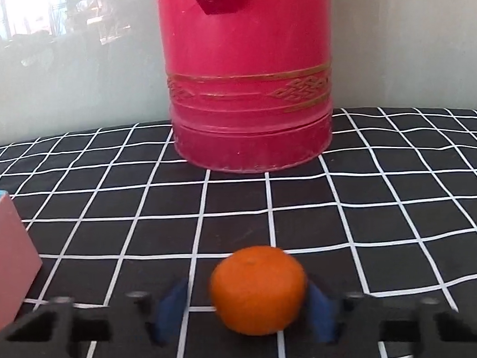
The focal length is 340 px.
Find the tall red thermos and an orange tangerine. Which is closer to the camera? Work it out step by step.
Tall red thermos: pixel (250, 28), depth ≈ 20.6 cm
Orange tangerine: pixel (257, 290), depth ≈ 12.1 cm
Compare the depths: 12.1 < 20.6
Closer: orange tangerine
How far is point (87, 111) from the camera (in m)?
0.381
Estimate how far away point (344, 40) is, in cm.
34.3
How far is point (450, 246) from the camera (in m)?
0.183
